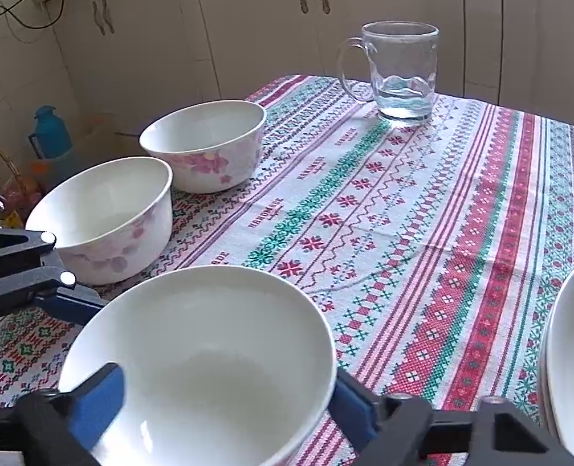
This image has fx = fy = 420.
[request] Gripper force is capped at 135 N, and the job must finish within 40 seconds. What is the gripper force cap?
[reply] The gripper force is capped at 135 N.
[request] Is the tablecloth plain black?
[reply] No, the tablecloth is white with red and green patterned stripes.
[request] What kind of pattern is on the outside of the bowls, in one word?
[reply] Floral
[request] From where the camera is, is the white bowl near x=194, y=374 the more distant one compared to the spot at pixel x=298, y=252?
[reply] No
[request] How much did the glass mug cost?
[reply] I can't tell the mug's price from the photo.
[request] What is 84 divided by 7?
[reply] 84 divided by 7 is 12.
